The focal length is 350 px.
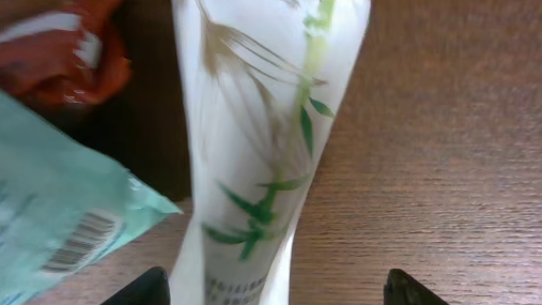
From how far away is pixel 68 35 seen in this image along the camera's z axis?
0.10 meters

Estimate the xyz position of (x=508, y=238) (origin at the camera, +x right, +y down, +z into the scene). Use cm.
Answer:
(8.6, 3.1, 12.4)

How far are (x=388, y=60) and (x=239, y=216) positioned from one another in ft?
0.25

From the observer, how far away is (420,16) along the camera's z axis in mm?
113

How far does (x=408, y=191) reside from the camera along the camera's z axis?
12.5 cm

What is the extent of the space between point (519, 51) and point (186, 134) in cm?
11.7

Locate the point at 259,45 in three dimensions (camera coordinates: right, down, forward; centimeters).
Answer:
(-0.2, -2.1, 6.8)

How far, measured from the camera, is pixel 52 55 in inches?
3.84

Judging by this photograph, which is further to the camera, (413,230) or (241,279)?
(413,230)

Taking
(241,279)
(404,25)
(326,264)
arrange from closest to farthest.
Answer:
(241,279) → (404,25) → (326,264)

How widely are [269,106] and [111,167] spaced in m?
0.07

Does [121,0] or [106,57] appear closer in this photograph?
[106,57]

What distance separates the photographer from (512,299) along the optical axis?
0.418 ft

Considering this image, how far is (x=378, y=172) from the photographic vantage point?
125mm

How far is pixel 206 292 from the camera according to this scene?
0.267 feet

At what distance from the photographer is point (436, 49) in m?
0.12

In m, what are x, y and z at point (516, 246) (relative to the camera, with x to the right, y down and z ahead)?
(0.090, 0.034, 0.124)

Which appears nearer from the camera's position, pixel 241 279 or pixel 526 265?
pixel 241 279

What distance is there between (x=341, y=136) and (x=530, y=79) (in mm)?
64

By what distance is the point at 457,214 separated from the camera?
4.90 inches

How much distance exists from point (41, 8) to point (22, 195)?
0.253 ft

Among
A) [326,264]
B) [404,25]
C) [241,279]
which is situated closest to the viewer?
[241,279]

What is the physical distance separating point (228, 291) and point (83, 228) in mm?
58
